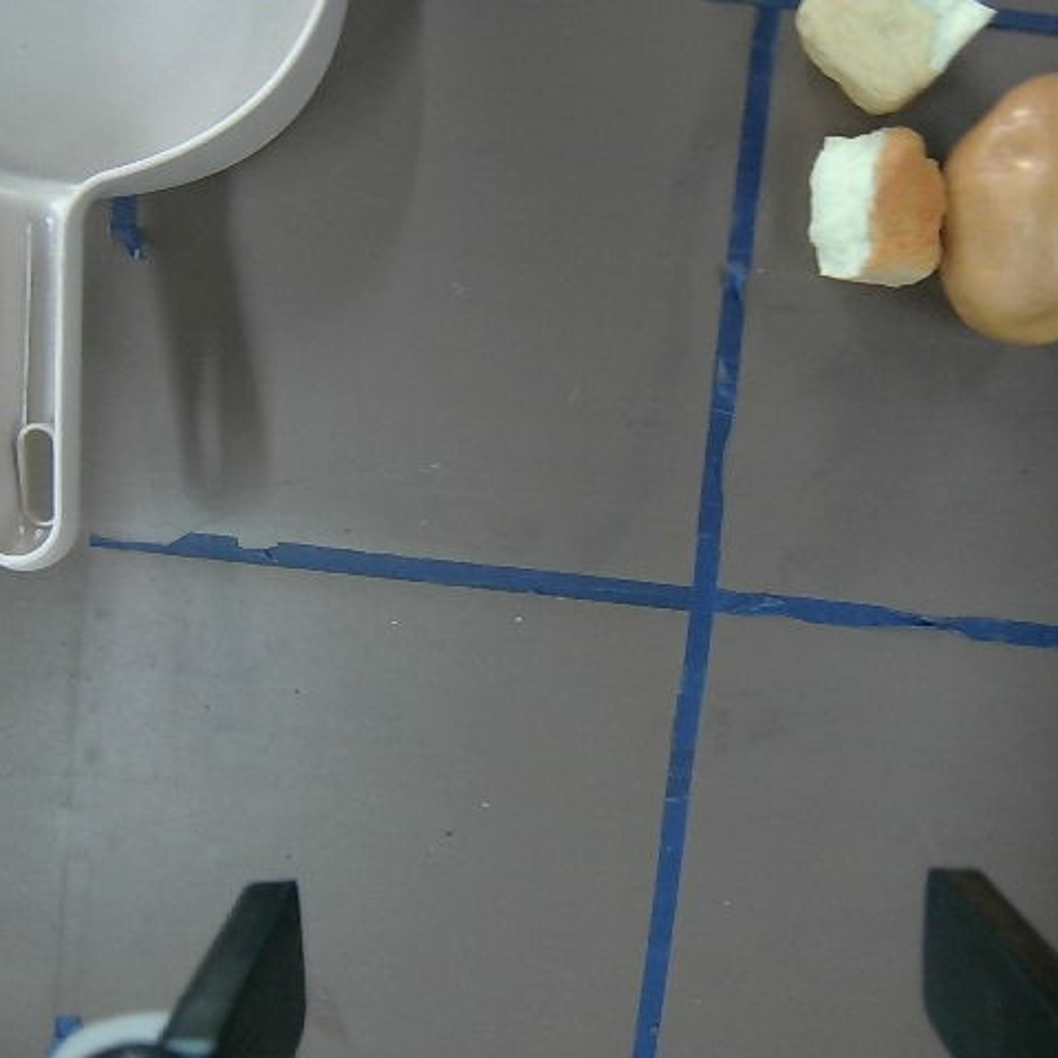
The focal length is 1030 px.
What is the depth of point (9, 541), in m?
0.33
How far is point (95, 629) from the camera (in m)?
0.42
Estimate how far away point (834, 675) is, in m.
0.42
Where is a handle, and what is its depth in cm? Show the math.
Position in the image: (31, 274)
Edge pixels: (25, 569), (31, 197)
Span in the image = √((31 − 25)² + (569 − 197)²) = 372 px
True span ≈ 12.5 cm
Depth = focal length × true span ÷ span in the image = 1030 × 12.5 ÷ 372 = 34.6 cm
